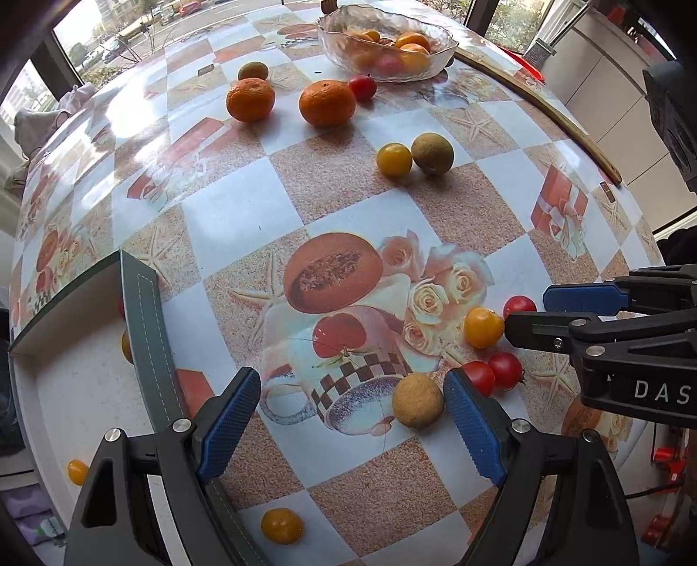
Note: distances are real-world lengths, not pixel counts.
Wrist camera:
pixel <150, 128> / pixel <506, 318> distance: 325 mm
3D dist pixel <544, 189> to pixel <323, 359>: 212 mm
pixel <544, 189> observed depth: 166 mm
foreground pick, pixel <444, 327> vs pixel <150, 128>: pixel <444, 327>
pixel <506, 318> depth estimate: 123 mm
